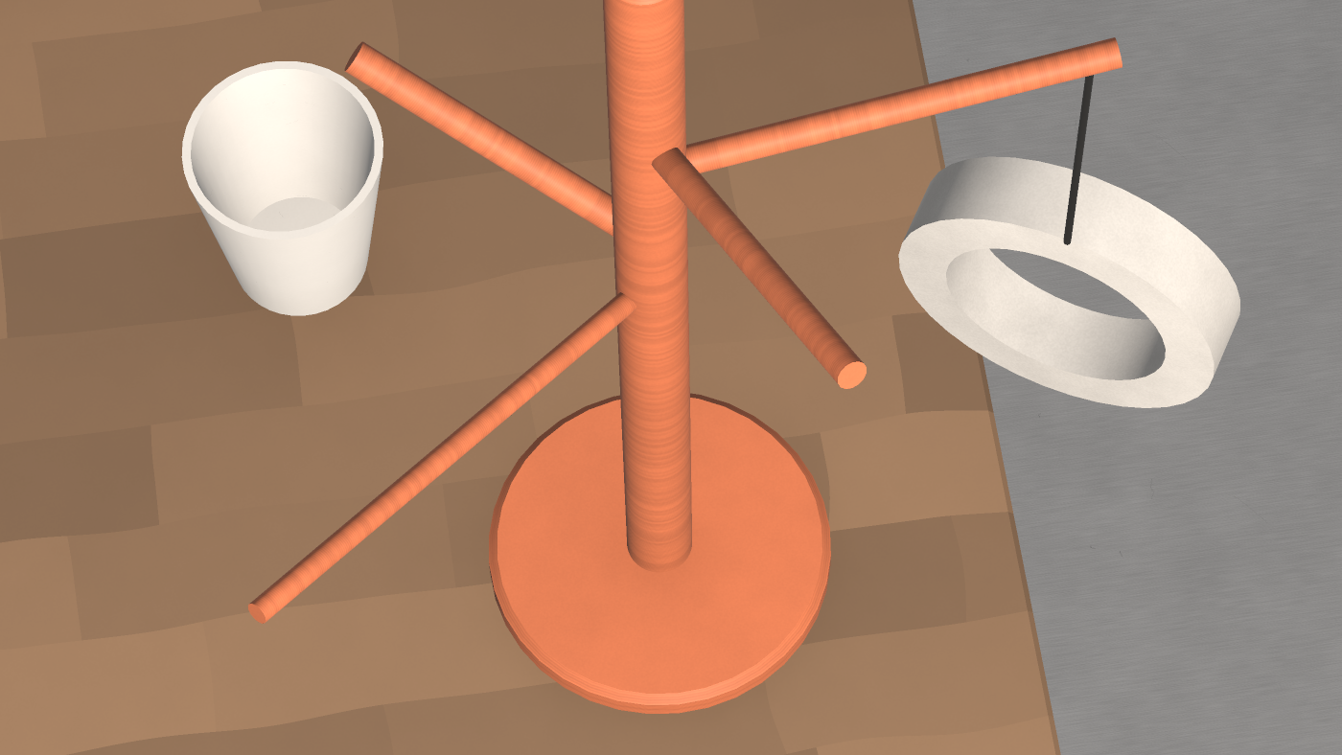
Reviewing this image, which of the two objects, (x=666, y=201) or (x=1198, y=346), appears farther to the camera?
(x=1198, y=346)

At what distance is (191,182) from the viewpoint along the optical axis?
1.727 meters

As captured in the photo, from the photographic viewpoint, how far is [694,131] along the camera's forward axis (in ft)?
5.985

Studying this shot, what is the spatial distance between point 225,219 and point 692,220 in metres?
0.181

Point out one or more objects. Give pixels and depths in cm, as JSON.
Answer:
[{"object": "cup", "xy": [287, 180], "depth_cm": 180.1}]

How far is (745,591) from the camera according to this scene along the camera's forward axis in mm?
1733

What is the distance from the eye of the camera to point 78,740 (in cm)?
172.8

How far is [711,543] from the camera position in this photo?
5.712 feet

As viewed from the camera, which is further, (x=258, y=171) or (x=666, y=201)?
(x=258, y=171)

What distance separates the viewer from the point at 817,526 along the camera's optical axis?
1.743m

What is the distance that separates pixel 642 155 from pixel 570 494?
30.9 centimetres

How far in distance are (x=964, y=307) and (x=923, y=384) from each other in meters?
0.114

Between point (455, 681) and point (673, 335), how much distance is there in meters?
0.214

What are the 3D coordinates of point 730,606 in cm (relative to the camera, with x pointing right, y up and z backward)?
(2.0, -7.8, -173.1)

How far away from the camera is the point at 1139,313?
2.685 meters

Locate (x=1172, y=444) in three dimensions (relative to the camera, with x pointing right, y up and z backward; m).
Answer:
(0.261, -0.035, -2.653)

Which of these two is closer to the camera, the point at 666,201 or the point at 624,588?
the point at 666,201

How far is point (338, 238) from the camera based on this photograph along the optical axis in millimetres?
1734
